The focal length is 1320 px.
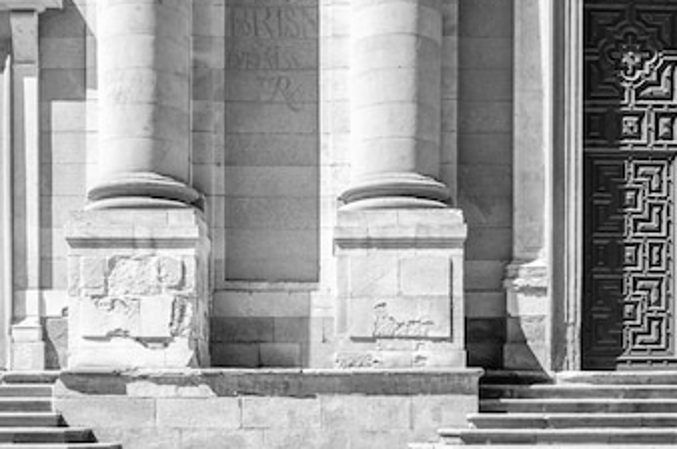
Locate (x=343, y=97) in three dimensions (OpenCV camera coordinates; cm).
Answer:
(6, -145, 1501)

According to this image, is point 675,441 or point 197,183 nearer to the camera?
point 675,441

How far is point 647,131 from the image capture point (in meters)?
15.1

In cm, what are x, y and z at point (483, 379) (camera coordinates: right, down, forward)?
(156, 167, 1429)

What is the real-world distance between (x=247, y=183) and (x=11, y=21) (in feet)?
10.7

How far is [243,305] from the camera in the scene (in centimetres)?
1498

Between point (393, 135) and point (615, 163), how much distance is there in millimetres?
2791

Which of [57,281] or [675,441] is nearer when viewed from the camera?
[675,441]

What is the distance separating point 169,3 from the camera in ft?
46.7

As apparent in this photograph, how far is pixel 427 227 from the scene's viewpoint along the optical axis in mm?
13674

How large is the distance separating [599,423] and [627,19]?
4.84 metres

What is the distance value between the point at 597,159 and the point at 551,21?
167cm

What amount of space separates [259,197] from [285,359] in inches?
73.2

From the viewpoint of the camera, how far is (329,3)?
15.0m

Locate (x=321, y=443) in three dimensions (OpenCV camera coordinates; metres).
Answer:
(-0.17, 2.19, 13.32)

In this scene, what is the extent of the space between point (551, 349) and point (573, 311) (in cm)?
50

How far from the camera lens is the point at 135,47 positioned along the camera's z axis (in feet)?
46.4

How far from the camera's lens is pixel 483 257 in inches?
591

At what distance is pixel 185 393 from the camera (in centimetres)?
1345

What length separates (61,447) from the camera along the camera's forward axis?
12.6m
